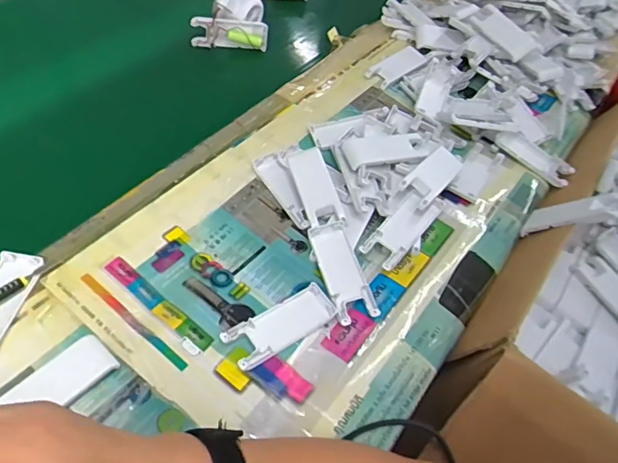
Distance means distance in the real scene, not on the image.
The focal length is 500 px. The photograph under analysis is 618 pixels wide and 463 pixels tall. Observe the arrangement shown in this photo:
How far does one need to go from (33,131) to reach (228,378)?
0.384 meters

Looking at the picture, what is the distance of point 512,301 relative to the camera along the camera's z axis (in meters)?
0.466

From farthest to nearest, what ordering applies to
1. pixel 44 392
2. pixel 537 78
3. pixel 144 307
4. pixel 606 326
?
pixel 537 78
pixel 606 326
pixel 144 307
pixel 44 392

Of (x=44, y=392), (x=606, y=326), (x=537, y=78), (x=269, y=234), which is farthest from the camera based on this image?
(x=537, y=78)

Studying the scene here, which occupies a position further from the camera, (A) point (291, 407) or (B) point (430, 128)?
(B) point (430, 128)

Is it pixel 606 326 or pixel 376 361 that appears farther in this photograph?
pixel 606 326

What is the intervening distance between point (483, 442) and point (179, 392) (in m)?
0.367

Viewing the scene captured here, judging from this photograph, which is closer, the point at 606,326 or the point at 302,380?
the point at 302,380

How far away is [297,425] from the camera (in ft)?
1.351

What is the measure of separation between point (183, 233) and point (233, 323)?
0.113m

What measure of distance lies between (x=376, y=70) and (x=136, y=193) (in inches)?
14.64

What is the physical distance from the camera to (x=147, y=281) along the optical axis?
465 mm

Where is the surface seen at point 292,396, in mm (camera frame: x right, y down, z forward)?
(-14, 140, 421)

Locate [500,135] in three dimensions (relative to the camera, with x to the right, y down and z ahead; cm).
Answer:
(24.6, -12.3, 63.7)

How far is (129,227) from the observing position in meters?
0.492

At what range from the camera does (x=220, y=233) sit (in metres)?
0.515

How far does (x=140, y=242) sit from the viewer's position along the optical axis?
485mm

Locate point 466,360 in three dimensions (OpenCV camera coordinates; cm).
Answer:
(15.0, 12.3, 47.4)

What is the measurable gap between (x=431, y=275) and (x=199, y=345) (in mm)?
241

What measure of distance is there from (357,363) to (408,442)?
10.5 centimetres

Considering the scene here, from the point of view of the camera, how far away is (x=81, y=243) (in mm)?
477

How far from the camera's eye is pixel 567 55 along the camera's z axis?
0.778m

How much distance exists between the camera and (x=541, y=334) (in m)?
0.508
